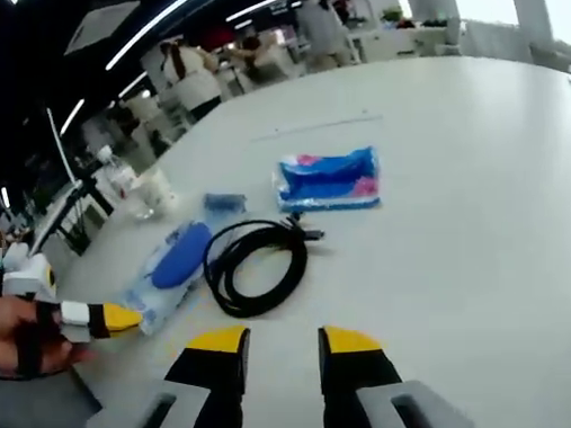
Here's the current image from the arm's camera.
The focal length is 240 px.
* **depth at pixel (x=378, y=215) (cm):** 23.9
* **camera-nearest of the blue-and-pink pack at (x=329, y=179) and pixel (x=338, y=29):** blue-and-pink pack at (x=329, y=179)
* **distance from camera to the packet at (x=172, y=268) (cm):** 27.8
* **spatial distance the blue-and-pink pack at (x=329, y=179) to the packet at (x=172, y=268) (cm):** 22.8
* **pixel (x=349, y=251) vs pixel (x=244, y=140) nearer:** pixel (x=349, y=251)
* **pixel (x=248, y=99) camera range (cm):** 91.4
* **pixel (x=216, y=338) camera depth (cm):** 8.8
